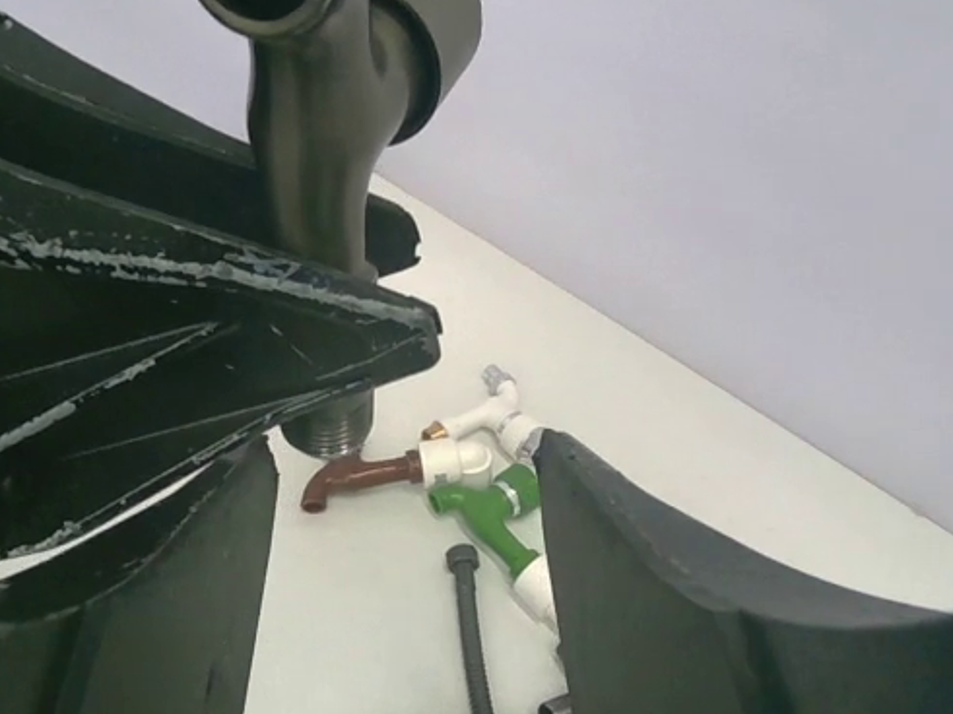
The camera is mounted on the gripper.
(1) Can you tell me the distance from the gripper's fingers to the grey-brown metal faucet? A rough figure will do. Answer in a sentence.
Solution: The distance separating the grey-brown metal faucet from the fingertips is 8 centimetres.
